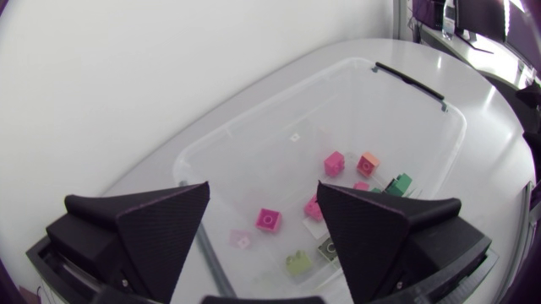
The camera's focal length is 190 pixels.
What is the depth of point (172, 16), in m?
0.362
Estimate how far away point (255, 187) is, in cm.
26.9
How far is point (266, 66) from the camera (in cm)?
60.6
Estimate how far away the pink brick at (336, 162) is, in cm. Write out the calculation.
Physical size ≈ 4.0 cm
Edge pixels: (326, 173), (343, 156)
Size in the image = √((343 - 326)² + (173 - 156)²) = 24 px
Distance from the camera = focal length × physical size / size in the image = 190 × 4.0 / 24 = 31.7 cm
